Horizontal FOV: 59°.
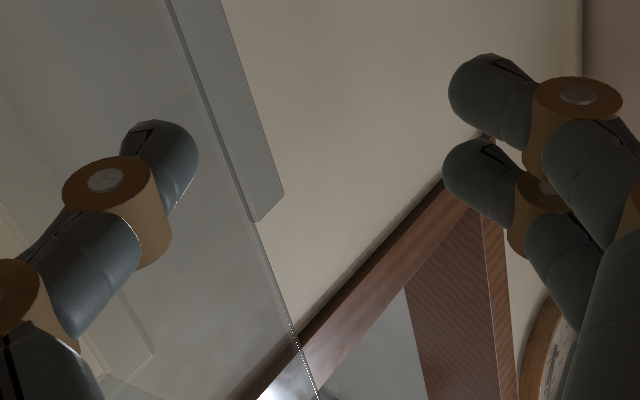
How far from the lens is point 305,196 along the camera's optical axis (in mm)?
450

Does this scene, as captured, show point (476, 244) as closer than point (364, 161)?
No

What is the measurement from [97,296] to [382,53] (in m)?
0.44

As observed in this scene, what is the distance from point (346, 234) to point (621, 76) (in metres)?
0.63

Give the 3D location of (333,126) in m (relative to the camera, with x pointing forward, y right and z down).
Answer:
(0.461, 0.011, -0.060)

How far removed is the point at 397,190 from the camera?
55.4 centimetres

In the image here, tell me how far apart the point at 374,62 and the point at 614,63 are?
57.7cm

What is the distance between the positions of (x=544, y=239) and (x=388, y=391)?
1.98 metres

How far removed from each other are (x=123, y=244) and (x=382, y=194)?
0.45 meters

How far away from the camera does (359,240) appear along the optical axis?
0.52 metres

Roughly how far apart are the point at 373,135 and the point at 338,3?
0.12 metres

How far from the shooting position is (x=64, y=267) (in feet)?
0.28

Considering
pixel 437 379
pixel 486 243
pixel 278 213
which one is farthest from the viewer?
pixel 437 379

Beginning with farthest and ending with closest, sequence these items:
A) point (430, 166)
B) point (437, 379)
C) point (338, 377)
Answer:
point (338, 377)
point (437, 379)
point (430, 166)

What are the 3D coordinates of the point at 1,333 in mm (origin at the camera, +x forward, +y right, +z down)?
(74, -42, 17)

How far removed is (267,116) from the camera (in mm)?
403

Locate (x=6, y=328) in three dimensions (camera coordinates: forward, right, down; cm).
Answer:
(7.4, -4.1, 1.7)

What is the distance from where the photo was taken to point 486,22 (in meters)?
0.63

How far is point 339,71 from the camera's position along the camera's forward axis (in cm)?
45.4

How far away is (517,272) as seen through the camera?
861 millimetres

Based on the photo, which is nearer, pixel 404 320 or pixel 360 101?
pixel 360 101

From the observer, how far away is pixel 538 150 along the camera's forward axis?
0.311ft

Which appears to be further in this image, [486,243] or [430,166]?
[486,243]
